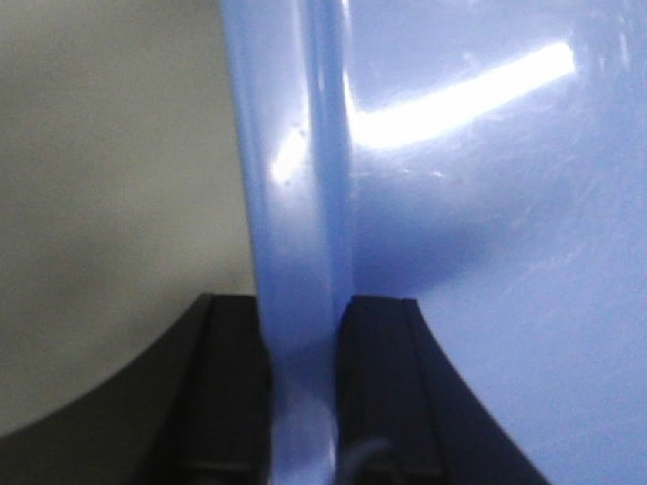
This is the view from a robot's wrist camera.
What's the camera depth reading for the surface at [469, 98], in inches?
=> 5.3 inches.
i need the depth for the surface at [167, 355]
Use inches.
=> 3.6 inches.
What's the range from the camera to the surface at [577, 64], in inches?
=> 5.2 inches.
